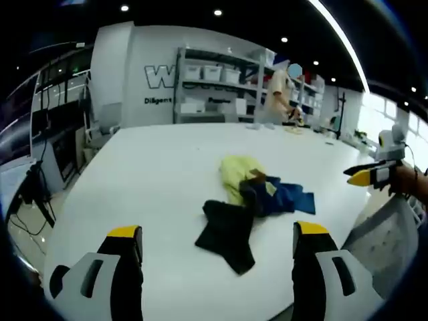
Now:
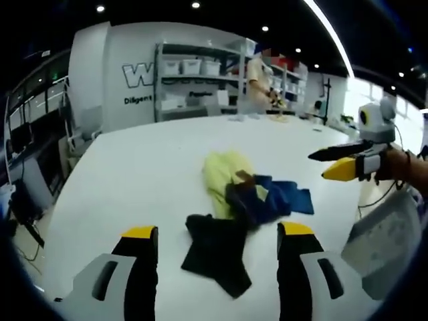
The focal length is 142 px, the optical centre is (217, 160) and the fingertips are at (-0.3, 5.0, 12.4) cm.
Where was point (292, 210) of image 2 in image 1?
[296, 209]
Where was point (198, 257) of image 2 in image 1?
[211, 235]
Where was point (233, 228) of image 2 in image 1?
[242, 213]
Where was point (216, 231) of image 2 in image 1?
[229, 216]
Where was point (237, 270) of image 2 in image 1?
[244, 250]
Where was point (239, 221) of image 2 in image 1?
[248, 209]
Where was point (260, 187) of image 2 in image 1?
[269, 184]
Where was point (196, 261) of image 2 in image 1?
[209, 239]
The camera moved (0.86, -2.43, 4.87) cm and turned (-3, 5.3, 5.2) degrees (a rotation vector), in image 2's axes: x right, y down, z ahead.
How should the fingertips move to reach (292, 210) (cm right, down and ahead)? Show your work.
Match in image 1: (296, 209)
Lens distortion: too large to triangulate
Depth by eye ≈ 26.8 cm
Right of the camera ≈ 16.7 cm
Down from the camera ≈ 11.3 cm
From the fingertips = (right, down, depth) − fingertips = (16.7, 11.3, 26.8) − (-0.3, 5.0, 12.4) = (17.0, 6.3, 14.4) cm
Between the fingers? no
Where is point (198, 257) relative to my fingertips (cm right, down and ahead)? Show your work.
Match in image 1: (211, 235)
Lens distortion: too large to triangulate
Depth by eye ≈ 17.3 cm
Right of the camera ≈ -2.8 cm
Down from the camera ≈ 14.3 cm
From the fingertips = (right, down, depth) − fingertips = (-2.8, 14.3, 17.3) − (-0.3, 5.0, 12.4) = (-2.5, 9.3, 4.9) cm
Between the fingers? no
